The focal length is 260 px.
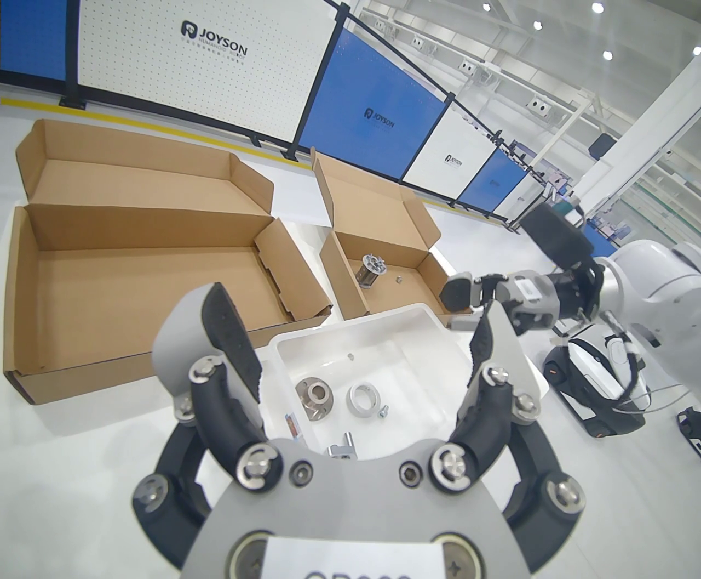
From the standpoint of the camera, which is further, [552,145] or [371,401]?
[552,145]

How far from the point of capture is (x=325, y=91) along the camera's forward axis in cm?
160.2

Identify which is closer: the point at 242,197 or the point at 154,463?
the point at 154,463

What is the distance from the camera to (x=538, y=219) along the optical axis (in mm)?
245

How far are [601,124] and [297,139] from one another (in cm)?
472.6

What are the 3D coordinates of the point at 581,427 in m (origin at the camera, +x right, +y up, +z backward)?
(1.517, -0.895, -1.603)

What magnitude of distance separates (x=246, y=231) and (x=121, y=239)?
18.2 centimetres

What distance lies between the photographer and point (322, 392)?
36.0 centimetres

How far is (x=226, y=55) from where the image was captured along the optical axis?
4.278 ft

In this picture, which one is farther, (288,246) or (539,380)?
(539,380)

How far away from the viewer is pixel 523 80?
3938 mm

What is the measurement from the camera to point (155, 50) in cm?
117.2

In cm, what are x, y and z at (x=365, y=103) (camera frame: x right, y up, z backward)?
(10.5, 126.5, -173.2)

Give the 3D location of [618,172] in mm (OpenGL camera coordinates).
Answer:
(3362, 1472, -2996)

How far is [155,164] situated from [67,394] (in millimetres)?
426

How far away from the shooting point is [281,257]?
45.1 centimetres

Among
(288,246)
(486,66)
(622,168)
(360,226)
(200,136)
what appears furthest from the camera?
(486,66)

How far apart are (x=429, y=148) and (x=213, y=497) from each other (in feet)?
8.444

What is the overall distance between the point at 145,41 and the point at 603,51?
5290 mm

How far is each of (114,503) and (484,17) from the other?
6.417 metres

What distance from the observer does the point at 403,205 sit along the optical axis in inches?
31.01

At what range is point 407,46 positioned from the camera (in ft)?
14.970

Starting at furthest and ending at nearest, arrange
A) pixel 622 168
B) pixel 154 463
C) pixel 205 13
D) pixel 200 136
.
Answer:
pixel 622 168 → pixel 200 136 → pixel 205 13 → pixel 154 463
